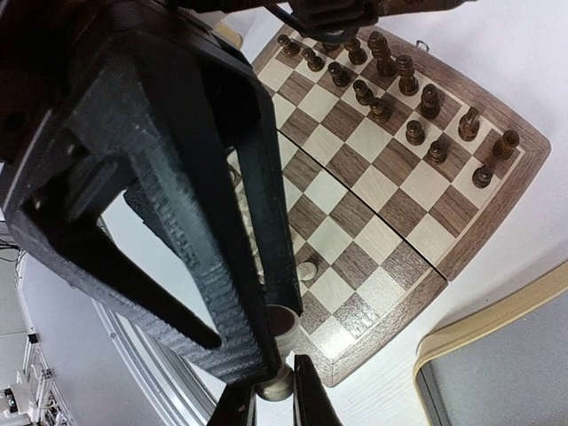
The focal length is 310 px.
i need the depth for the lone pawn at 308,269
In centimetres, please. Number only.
26.0
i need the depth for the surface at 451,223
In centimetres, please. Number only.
21.0
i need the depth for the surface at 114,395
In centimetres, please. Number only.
42.7
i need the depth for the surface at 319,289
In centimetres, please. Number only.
26.0
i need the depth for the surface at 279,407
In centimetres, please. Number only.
29.5
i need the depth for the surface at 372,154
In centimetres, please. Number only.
24.4
